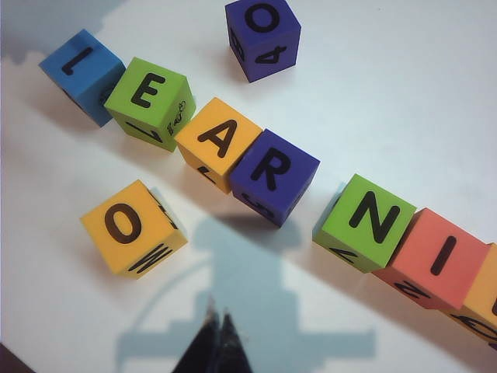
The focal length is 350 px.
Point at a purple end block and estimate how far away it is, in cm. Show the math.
Position in the image: (273, 174)
Edge pixels: (243, 156), (301, 195)
Size in pixels = sqrt((301 - 243)**2 + (195 - 156)**2) = 70 px
True size ~ 5.3 cm
Distance = focal length * true size / size in pixels = 350 * 5.3 / 70 = 26.5 cm
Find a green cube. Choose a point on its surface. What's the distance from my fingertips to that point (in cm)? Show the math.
Where the fingertips would meet: pixel (220, 322), depth ~ 9.6 cm
Green cube: pixel (151, 102), depth ~ 28.6 cm
Forward = object depth - fingertip depth = 28.6 - 9.6 = 19.0 cm
Right of the fingertips ~ -7.3 cm
Down from the fingertips ~ -10.4 cm
Straight-line distance = sqrt(forward**2 + right**2 + down**2) = sqrt(19.0**2 + (-7.3)**2 + (-10.4)**2) = 22.9 cm
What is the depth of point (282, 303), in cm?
28.6
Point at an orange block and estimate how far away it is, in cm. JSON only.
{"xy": [433, 267], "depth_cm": 24.3}
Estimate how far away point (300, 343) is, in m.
0.277
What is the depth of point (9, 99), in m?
0.346
